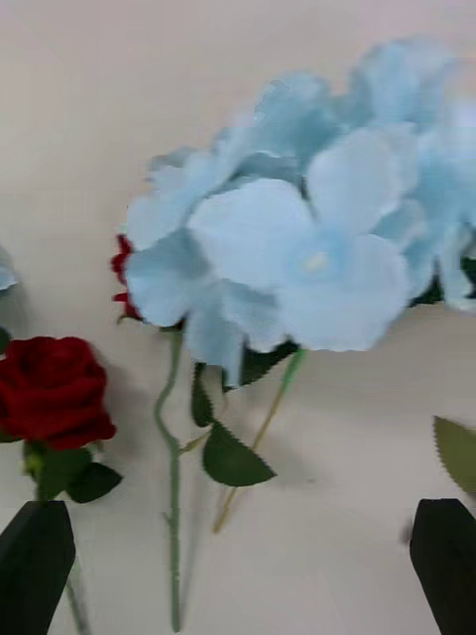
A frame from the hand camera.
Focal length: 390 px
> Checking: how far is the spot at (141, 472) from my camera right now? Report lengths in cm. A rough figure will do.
Depth: 29 cm.
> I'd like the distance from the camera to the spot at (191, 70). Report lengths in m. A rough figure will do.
Roughly 0.24 m.
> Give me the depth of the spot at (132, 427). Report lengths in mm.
Somewhere near 286 mm.
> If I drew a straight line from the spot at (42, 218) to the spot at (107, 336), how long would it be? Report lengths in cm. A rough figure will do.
10 cm or so.
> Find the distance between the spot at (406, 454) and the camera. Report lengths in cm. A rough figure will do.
It's 23 cm away.
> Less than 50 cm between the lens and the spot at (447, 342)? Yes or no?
yes
